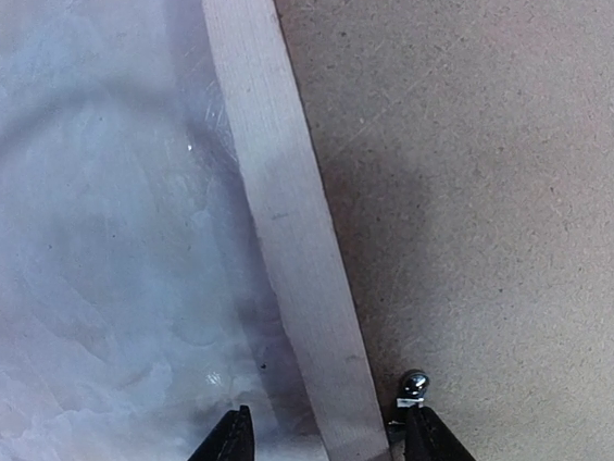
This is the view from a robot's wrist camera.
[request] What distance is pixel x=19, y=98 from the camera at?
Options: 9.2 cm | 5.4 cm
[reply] 9.2 cm
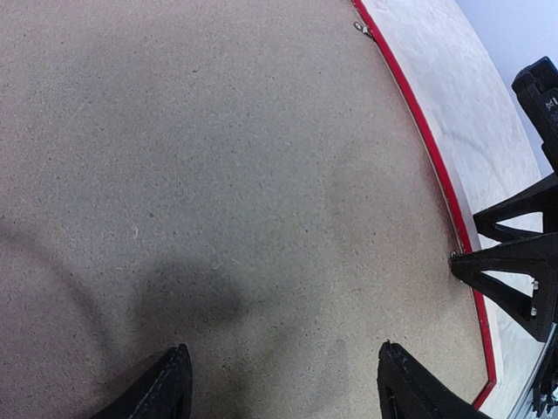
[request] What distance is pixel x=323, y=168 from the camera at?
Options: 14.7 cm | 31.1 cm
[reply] 14.7 cm
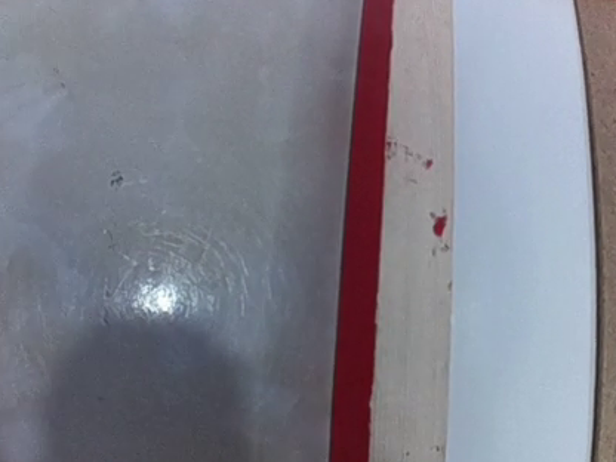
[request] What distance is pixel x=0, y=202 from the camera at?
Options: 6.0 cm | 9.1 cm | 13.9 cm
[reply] 9.1 cm
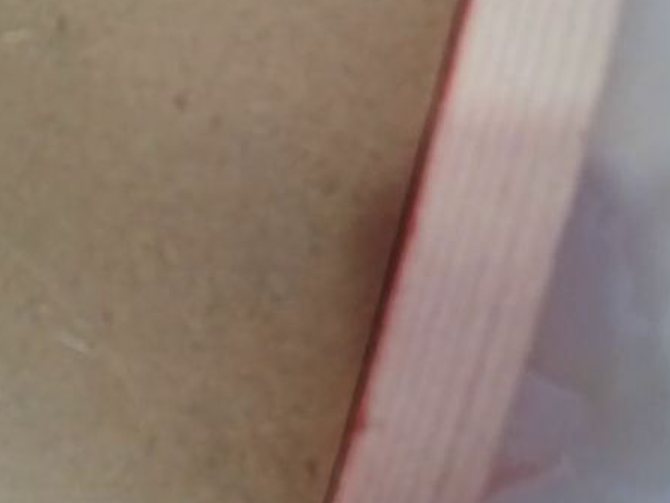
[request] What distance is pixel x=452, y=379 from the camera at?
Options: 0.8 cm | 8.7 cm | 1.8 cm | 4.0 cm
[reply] 8.7 cm
